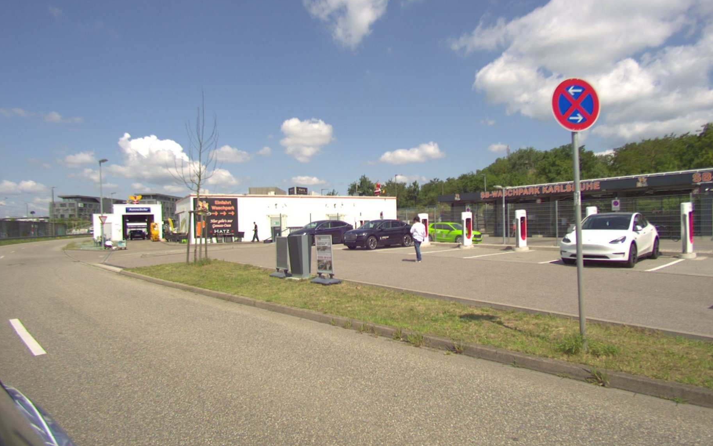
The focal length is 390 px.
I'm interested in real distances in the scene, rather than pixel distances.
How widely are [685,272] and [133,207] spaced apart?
6361 cm

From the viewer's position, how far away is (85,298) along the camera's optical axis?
932 centimetres

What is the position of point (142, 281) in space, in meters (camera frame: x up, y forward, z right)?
(-1.84, 12.52, -6.93)

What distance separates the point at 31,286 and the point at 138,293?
4.55 m

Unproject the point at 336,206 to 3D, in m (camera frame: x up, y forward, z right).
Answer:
(1.73, 42.75, -2.17)

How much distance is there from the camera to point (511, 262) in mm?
13771

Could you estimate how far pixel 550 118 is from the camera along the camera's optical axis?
445 centimetres

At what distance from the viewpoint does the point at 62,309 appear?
8.07m

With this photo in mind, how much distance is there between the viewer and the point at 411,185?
254 feet

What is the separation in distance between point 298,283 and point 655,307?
286 inches

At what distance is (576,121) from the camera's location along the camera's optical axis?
4.54m

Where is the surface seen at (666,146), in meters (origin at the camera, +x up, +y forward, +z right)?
(13.05, 69.39, 54.31)

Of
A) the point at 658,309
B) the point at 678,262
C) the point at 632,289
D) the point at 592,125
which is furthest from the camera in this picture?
the point at 678,262

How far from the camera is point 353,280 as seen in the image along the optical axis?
10.6 m

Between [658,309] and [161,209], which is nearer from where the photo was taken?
[658,309]

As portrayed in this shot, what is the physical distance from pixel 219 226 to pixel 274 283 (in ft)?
92.5

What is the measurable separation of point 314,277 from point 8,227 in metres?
93.4

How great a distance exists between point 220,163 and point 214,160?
0.42 metres

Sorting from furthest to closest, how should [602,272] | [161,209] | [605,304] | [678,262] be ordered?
[161,209]
[678,262]
[602,272]
[605,304]

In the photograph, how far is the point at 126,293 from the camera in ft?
33.6

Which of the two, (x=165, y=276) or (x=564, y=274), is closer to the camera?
(x=564, y=274)

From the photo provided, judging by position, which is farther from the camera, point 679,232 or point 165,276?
point 679,232

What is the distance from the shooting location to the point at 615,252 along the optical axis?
37.2 ft
